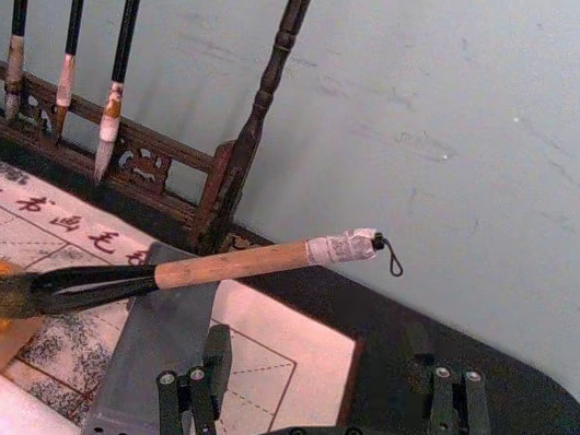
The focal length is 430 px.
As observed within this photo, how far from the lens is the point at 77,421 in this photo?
234 millimetres

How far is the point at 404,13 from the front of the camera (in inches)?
13.53

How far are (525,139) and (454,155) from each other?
58 mm

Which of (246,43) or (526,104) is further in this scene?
(246,43)

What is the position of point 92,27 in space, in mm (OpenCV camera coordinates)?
(-200, -193, 430)

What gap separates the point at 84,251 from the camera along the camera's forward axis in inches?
13.52

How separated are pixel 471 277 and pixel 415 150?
0.453 feet

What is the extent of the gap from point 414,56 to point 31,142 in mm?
320

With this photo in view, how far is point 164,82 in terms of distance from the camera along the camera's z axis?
430mm

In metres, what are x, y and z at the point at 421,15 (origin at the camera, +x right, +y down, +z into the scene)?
(0.107, -0.164, 0.341)

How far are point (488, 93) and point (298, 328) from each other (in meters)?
0.249

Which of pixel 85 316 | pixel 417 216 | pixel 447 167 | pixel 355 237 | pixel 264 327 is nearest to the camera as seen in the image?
pixel 355 237

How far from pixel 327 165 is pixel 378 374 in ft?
0.628

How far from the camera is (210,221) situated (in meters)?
0.311

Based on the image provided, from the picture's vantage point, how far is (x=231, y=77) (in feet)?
1.338

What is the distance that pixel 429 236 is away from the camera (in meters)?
0.412

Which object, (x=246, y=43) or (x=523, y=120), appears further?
(x=246, y=43)

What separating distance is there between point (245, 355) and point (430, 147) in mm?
236

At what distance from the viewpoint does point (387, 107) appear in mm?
377

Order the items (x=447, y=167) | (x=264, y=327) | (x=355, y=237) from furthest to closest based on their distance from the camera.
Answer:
(x=447, y=167), (x=264, y=327), (x=355, y=237)

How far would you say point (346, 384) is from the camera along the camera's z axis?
0.318 meters

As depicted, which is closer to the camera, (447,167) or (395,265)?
(447,167)

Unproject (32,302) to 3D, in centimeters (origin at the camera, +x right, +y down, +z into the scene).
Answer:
(-14.2, 4.7, 23.9)
